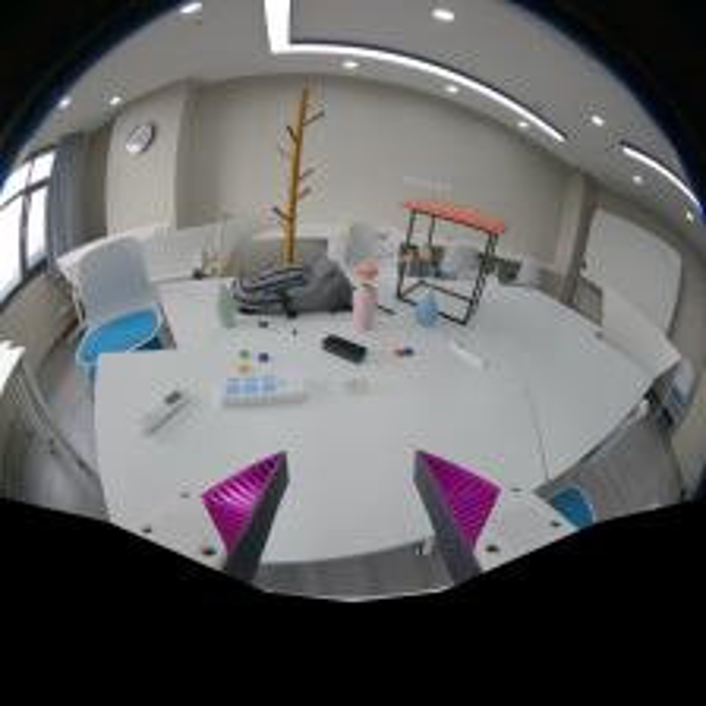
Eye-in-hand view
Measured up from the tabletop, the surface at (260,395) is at 2.9 cm.
